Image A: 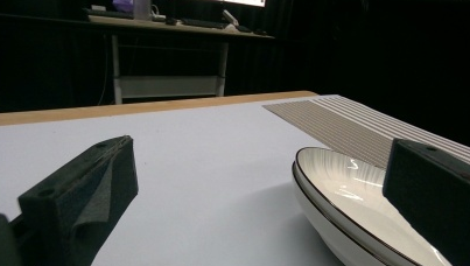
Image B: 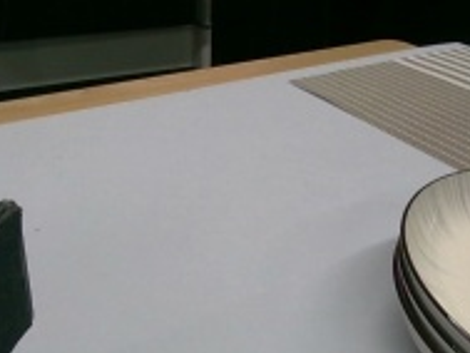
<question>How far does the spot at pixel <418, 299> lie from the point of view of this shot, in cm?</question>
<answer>About 21.0 centimetres from the camera.</answer>
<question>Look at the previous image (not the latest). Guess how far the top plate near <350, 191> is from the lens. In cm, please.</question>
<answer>Depth: 29.2 centimetres.</answer>
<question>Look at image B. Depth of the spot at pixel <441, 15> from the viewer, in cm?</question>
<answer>About 131.0 centimetres.</answer>
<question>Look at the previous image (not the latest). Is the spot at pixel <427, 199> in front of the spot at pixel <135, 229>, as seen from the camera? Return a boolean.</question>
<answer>true</answer>
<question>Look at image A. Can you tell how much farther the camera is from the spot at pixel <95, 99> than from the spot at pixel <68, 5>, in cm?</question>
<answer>Around 38.1 centimetres, I think.</answer>
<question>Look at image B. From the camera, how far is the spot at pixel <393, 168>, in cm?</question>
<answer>Looks like 39.5 centimetres.</answer>
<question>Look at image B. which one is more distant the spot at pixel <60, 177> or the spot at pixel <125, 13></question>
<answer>the spot at pixel <125, 13></answer>
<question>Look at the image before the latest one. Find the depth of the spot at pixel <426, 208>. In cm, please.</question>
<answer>About 7.4 centimetres from the camera.</answer>
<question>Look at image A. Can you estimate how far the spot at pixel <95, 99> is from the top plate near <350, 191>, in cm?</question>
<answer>That's roughly 167.5 centimetres.</answer>
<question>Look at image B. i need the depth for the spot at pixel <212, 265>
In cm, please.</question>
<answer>Roughly 28.9 centimetres.</answer>
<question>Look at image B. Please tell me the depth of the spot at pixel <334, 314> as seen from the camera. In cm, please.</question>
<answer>It's about 25.9 centimetres away.</answer>
